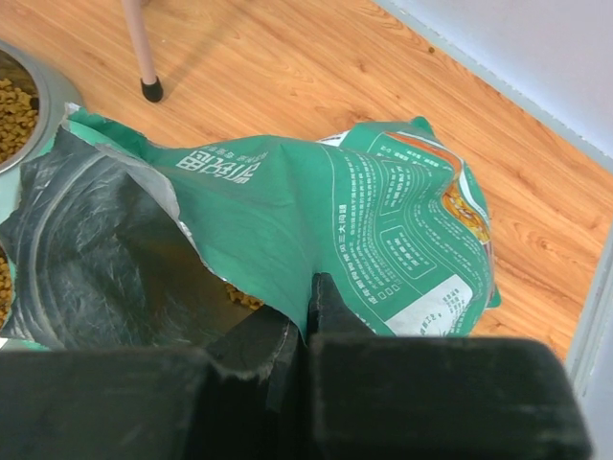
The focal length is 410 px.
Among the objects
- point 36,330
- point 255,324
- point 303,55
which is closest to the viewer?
point 255,324

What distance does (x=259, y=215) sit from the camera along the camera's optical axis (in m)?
0.117

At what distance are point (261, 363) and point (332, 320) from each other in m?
0.029

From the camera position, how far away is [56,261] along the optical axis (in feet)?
0.506

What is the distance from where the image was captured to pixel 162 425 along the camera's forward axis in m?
0.032

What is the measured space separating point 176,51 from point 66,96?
12.3 cm

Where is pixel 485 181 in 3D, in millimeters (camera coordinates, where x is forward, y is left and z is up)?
(503, -224, 61)

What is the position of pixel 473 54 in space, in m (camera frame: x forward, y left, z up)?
(0.530, -0.222, 0.233)

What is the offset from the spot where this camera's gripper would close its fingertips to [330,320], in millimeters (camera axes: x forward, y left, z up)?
(-54, -4, -4)

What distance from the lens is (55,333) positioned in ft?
0.492

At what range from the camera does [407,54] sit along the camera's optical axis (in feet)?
1.669

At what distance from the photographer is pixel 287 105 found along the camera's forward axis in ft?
1.521

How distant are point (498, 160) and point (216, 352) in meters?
0.519

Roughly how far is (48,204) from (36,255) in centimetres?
1.9

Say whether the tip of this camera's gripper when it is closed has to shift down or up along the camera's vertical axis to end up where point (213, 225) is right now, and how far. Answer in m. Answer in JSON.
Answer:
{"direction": "up", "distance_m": 0.018}

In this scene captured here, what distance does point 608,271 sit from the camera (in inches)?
21.60

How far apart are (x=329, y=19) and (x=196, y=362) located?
1.738 ft

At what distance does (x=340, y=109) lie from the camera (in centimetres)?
47.7

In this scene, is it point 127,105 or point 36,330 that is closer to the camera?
point 36,330

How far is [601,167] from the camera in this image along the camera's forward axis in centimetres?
54.8

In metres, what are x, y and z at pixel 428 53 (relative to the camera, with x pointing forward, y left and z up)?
(0.516, -0.157, 0.227)

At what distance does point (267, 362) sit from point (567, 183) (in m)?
0.589

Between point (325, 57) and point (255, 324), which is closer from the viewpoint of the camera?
point (255, 324)

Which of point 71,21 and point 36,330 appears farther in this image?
point 71,21

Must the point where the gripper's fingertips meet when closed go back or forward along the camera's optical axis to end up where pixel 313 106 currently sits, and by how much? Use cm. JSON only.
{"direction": "forward", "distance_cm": 32.1}

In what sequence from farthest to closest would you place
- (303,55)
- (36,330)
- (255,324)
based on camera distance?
(303,55), (36,330), (255,324)

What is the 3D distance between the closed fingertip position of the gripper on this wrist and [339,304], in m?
0.041
